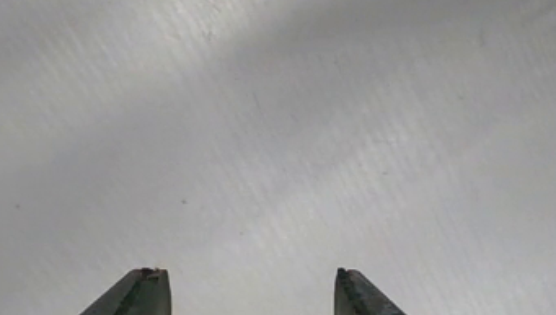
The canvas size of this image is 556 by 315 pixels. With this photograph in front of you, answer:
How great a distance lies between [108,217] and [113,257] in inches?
0.67

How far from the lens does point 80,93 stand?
26.7 centimetres

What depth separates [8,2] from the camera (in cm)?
25.3

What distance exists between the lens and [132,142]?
10.89 inches

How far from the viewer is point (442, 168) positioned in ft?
1.032

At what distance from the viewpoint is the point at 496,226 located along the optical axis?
1.082 feet

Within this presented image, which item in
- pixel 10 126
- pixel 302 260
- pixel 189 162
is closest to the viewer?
pixel 10 126

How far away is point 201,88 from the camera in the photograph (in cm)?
27.8

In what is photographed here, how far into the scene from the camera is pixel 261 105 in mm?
286

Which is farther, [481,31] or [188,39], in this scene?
[481,31]

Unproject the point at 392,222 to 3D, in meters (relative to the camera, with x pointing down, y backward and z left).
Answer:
(0.029, -0.315, -0.050)

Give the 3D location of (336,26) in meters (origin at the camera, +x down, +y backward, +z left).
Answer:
(-0.052, -0.286, -0.023)

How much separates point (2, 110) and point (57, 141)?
2.3 cm

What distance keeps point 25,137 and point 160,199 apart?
5.7 cm

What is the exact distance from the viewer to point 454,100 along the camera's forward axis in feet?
1.009

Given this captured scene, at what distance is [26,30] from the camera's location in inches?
10.11

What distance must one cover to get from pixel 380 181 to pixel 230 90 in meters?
0.078

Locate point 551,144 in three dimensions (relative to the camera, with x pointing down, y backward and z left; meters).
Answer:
(-0.006, -0.326, -0.124)

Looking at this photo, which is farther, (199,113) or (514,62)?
(514,62)

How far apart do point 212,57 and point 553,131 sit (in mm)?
159

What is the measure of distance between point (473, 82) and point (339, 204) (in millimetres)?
78

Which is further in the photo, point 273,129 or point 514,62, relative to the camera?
point 514,62

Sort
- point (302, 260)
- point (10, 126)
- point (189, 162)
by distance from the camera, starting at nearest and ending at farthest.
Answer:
1. point (10, 126)
2. point (189, 162)
3. point (302, 260)
